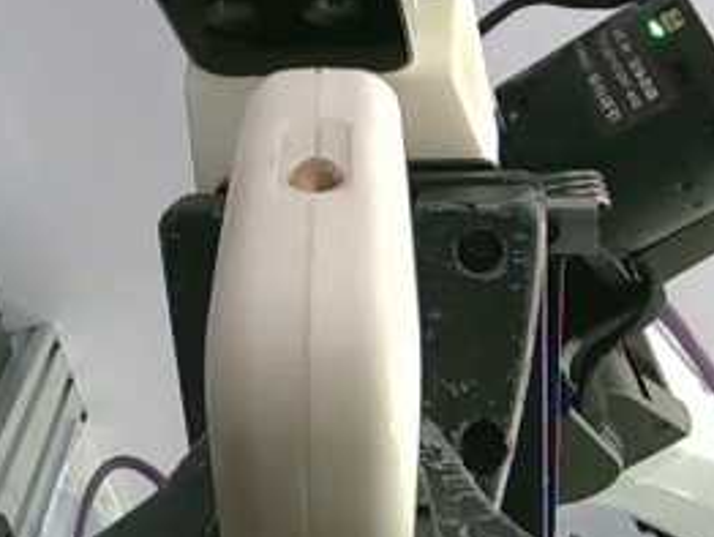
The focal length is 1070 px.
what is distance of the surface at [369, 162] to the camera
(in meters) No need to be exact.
0.10 m.
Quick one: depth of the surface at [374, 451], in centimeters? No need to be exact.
8 cm.
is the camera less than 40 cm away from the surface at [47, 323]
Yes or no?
No.
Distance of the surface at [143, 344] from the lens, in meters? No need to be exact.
0.76 m.
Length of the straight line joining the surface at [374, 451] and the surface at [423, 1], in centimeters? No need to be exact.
13 cm.
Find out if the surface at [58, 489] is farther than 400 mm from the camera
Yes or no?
Yes.
